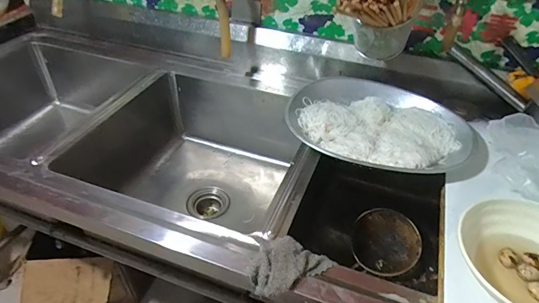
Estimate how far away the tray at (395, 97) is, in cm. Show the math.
Endpoints: (287, 103), (473, 149)
Physical size ≈ 41.3 cm
Size in pixels = sqrt((473 - 287)^2 + (149 - 103)^2) = 192 px
Focal length ≈ 370 px
Distance = focal length * physical size / size in pixels = 370 * 41.3 / 192 = 79.6 cm
